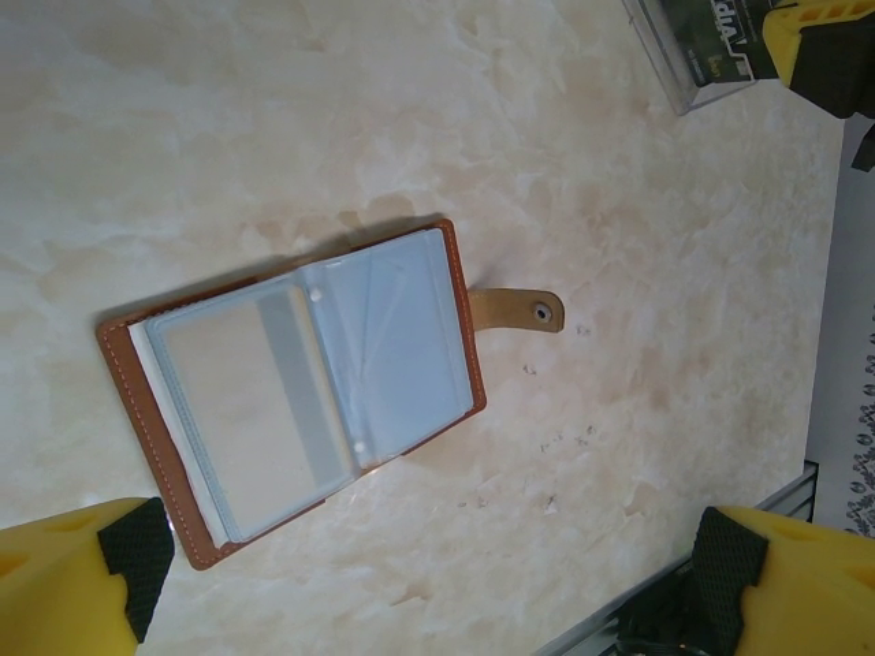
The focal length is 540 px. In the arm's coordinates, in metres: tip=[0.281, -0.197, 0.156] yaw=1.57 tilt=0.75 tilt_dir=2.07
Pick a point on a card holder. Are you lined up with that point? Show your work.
Card holder: pixel (294, 397)
Spot straight below the gripper: (203, 389)
Offset right in the picture ≈ 0.035 m
Offset up in the picture ≈ -0.007 m
Picture right, in the arm's axes = (cos(yaw), sin(yaw)) = (cos(1.57), sin(1.57)) = (0.001, 1.000)
Picture up, in the arm's axes = (-sin(yaw), cos(yaw)) = (-1.000, 0.001)
Move = offset right · picture right + offset up · picture up = 0.035 · (0.001, 1.000) + (-0.007) · (-1.000, 0.001) = (0.007, 0.035) m
New position = tip + move = (0.281, -0.197) + (0.007, 0.035) = (0.288, -0.162) m
Length of the move = √(0.007² + 0.035²) = 0.036 m
Lined up (within 0.02 m)? 0.036 ≥ 0.02, so no
